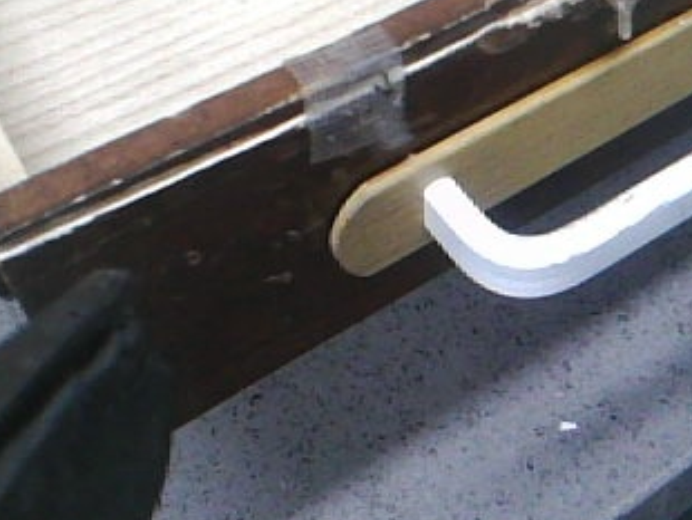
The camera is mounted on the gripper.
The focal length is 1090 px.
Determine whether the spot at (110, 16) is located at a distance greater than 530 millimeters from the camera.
no
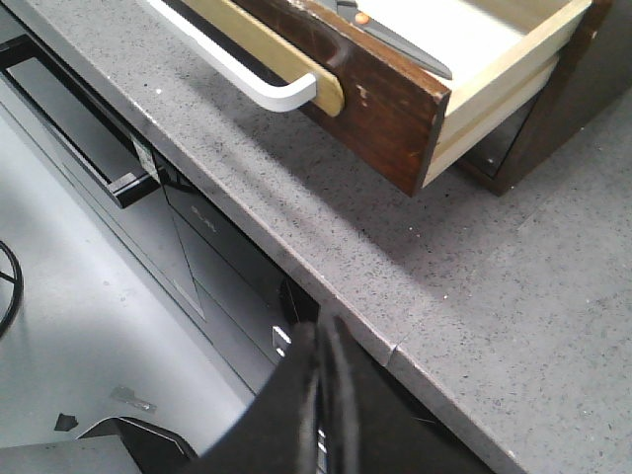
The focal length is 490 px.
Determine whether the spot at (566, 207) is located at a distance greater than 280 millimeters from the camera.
yes
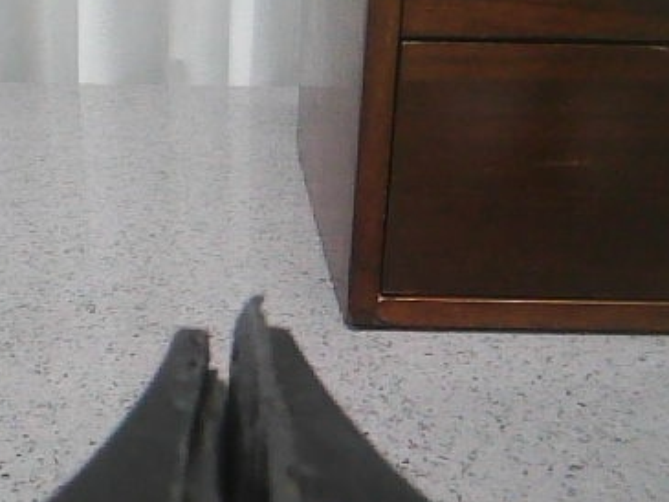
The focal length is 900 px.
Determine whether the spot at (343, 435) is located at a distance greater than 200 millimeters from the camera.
no
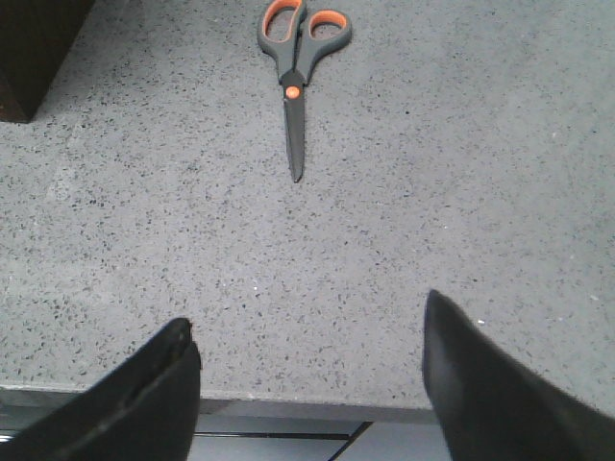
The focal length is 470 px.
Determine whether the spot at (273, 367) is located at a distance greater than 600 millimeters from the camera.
no
